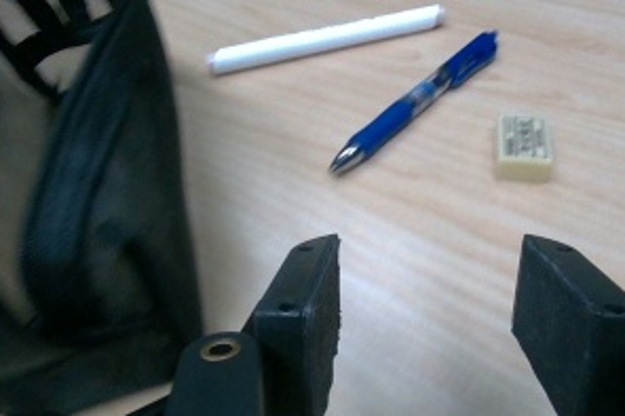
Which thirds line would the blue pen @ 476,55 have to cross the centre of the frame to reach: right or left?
left
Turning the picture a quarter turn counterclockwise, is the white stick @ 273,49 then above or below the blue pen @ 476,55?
below
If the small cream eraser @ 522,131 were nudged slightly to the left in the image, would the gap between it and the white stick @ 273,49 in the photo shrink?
yes
